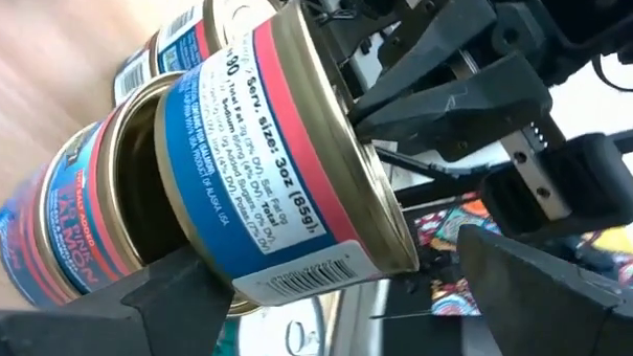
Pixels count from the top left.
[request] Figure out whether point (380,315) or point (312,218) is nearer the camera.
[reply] point (312,218)
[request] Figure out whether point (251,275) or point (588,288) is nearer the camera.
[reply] point (588,288)
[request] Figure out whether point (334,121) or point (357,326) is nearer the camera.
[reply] point (334,121)
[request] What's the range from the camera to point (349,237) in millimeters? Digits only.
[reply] 80
